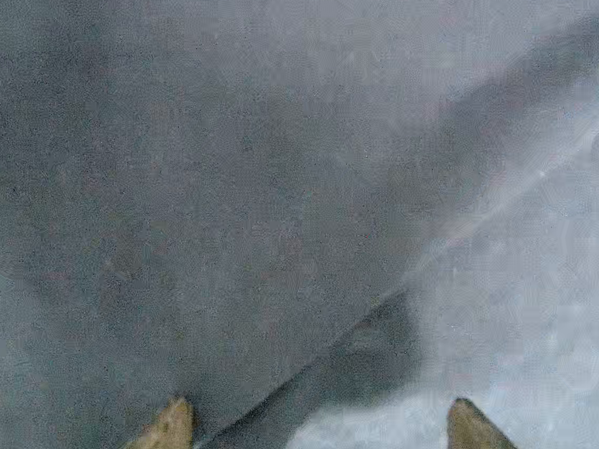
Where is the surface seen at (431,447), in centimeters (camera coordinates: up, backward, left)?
(-6.7, -11.3, -4.2)

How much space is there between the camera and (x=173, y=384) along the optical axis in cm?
9.3

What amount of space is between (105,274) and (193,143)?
0.035 meters

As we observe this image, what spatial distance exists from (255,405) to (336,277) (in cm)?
4.1

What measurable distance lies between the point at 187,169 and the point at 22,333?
52mm

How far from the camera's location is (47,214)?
0.080m

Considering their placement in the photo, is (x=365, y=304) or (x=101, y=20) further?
(x=365, y=304)

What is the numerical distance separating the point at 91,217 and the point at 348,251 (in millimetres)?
62

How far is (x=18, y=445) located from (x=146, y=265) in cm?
5.2

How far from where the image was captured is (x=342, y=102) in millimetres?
87

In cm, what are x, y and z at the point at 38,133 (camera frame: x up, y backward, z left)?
(1.8, -7.7, 5.5)

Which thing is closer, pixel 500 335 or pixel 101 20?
pixel 101 20

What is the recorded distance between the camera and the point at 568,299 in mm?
109

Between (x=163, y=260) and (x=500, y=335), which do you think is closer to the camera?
(x=163, y=260)

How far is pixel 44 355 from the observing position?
0.085 metres

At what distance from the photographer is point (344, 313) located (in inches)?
3.86

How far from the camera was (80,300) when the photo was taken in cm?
8.5

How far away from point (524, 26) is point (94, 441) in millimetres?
147

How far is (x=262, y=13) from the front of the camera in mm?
80

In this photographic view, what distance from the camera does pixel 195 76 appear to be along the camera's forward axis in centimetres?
8.0

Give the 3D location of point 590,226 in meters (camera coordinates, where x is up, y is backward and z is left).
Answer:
(-0.001, -0.105, -0.088)
